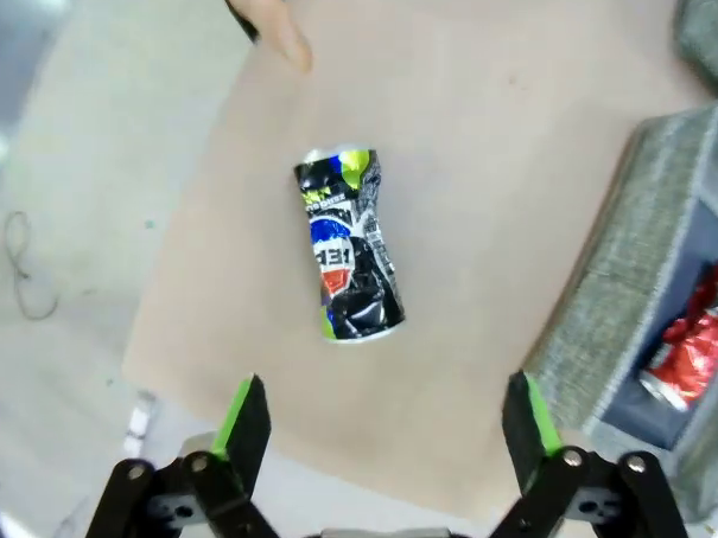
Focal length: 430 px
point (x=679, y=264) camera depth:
280 millimeters
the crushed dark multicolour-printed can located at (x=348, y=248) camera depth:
242 millimeters
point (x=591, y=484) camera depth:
85 millimeters
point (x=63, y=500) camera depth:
1286 millimeters
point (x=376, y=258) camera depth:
249 millimeters
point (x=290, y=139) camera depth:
276 millimeters
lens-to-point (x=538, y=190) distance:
280 millimeters
